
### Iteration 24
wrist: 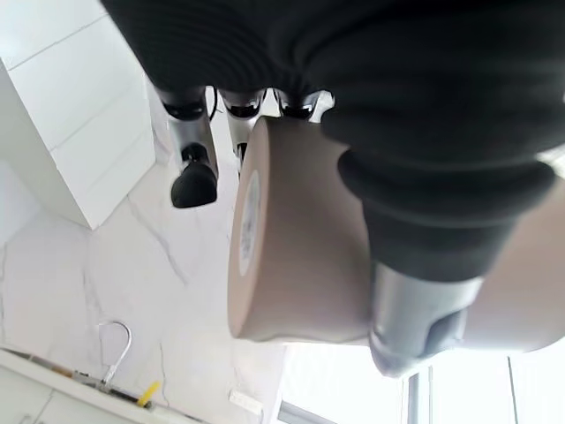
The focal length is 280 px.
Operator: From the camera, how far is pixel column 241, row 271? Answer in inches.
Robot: 4.0 inches.

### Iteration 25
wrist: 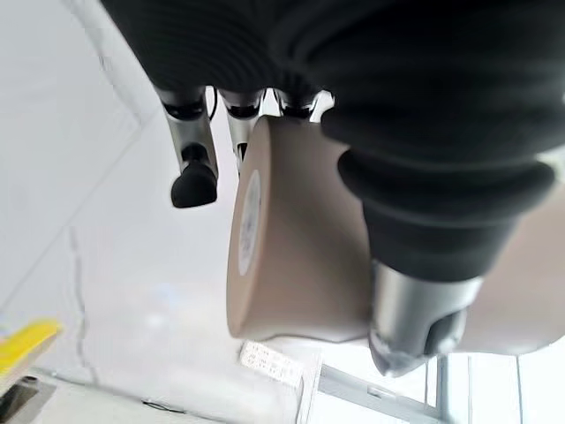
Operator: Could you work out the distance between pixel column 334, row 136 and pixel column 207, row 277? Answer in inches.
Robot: 32.3 inches.
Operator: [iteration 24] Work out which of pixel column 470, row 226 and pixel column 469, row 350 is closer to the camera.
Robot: Pixel column 470, row 226.
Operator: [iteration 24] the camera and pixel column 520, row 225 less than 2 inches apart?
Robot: No.

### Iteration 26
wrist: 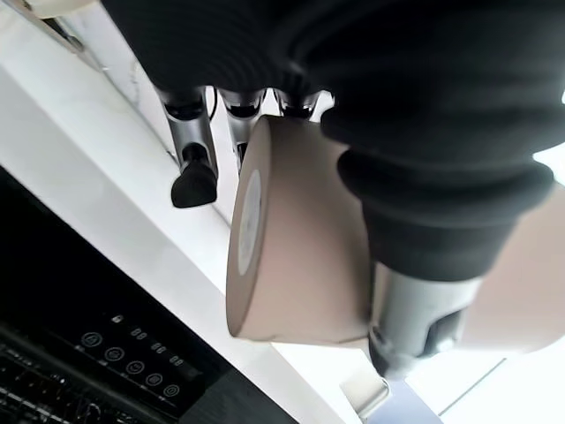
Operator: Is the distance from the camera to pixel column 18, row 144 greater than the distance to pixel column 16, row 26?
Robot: No.
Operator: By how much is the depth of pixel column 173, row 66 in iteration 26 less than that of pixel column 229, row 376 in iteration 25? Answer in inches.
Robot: 27.6 inches.
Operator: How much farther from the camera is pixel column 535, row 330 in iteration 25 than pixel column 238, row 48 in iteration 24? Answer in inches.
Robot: 1.5 inches.
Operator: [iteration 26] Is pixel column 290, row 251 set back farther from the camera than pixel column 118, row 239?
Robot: No.
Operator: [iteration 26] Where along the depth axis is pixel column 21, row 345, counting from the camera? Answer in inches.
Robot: 8.9 inches.
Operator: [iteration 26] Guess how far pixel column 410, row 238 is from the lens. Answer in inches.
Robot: 2.4 inches.
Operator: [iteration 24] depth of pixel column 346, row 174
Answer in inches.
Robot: 2.5 inches.
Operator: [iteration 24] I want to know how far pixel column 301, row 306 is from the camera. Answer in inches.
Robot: 3.3 inches.
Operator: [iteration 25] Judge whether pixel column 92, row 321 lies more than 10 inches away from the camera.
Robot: Yes.
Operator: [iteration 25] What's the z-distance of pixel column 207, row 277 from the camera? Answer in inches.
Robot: 32.5 inches.
